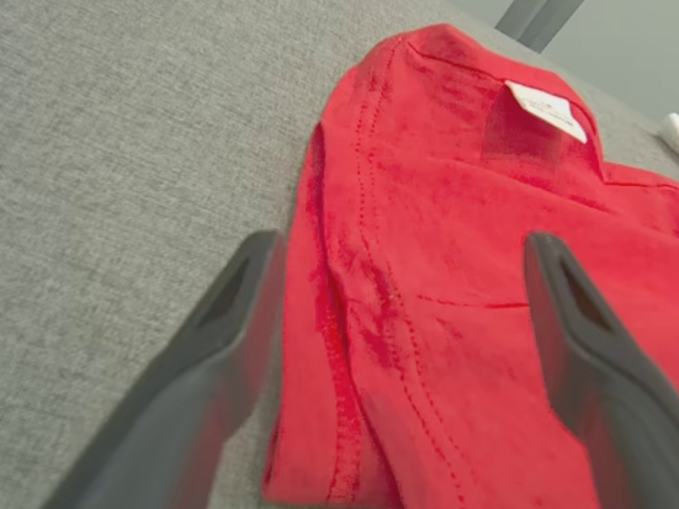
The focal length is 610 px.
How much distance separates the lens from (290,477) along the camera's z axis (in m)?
0.120

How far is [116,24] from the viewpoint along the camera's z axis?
0.181 metres

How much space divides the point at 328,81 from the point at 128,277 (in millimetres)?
108

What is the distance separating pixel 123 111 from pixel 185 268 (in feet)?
0.163

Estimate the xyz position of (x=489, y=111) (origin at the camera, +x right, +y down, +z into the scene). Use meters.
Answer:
(0.054, -0.051, 0.211)

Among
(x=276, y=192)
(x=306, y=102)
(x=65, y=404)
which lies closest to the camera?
(x=65, y=404)

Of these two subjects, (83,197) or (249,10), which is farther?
(249,10)

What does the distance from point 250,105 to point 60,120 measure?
0.055m

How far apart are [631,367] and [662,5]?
0.655 metres

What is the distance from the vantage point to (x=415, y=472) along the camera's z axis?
0.128 meters

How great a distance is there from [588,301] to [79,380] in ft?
0.306

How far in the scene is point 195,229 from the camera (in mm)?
150

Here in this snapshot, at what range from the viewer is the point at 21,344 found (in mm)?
119

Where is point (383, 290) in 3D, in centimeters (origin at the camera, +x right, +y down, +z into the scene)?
(1.2, 0.9, 15.3)

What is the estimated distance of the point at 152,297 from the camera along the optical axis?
5.30 inches

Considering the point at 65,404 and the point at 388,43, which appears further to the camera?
the point at 388,43

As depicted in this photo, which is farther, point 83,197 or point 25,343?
point 83,197

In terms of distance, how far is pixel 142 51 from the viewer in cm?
17.8

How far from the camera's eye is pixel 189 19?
0.197 metres

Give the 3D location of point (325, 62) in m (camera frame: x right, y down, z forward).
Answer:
(-0.004, -0.070, 0.218)

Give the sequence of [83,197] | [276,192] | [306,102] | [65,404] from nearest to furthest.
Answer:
[65,404]
[83,197]
[276,192]
[306,102]

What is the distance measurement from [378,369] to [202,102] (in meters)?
0.092

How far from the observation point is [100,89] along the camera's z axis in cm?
16.2
